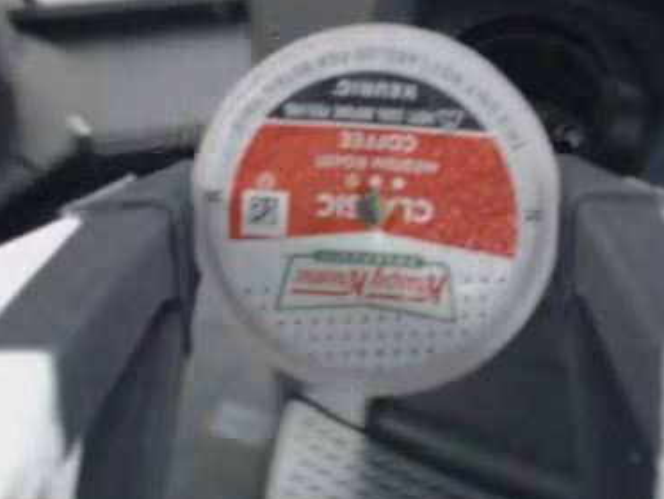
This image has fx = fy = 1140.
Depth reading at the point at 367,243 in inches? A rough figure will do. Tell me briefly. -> I'd say 5 in.
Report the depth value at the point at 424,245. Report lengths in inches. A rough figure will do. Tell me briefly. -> 5 in or so.
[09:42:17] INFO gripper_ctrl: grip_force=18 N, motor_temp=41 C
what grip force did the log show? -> 18 N
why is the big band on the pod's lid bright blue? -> it's not blue, it's red
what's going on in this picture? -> a gripper is holding a krispy kreme classic coffee pod with its printed lid facing the camera, and the background is dark and blurry.
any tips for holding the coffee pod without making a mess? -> grip it gently by the rim on both sides so you don't crush it or spill any grounds.
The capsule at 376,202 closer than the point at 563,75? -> Yes
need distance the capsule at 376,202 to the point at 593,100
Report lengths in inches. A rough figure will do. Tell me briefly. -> 7 in or so.
